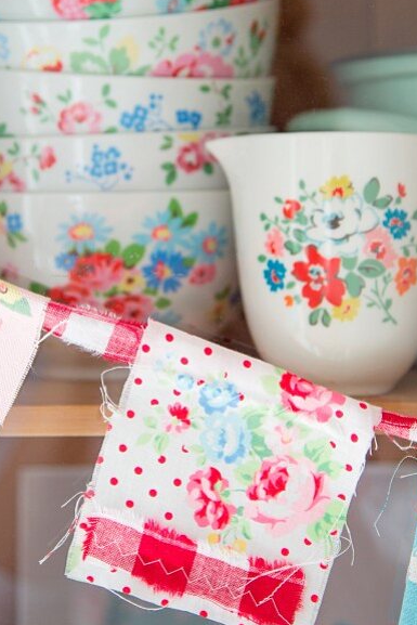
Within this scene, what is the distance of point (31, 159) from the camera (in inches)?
20.6

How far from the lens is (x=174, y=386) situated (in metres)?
0.48

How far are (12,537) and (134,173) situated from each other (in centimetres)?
22

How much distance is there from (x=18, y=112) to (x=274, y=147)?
0.39 ft

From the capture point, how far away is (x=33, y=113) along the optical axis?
0.52m

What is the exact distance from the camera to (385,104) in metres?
0.55

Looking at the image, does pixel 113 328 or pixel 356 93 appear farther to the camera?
pixel 356 93

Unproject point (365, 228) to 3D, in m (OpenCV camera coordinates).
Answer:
(0.07, -0.04, 0.49)

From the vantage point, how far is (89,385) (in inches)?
21.5

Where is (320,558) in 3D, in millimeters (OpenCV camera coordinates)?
(46, 102, 494)

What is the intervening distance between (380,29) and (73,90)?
0.53 feet

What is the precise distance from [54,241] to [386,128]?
16 centimetres

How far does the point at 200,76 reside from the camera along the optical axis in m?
0.53

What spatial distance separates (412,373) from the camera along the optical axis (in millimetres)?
553

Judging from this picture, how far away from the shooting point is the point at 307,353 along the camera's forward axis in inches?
19.9

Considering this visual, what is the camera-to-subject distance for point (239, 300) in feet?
1.81

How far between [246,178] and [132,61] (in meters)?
0.07

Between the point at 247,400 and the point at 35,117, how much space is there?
0.16 m

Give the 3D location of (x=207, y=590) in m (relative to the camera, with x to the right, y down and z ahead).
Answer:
(0.00, 0.12, 0.49)
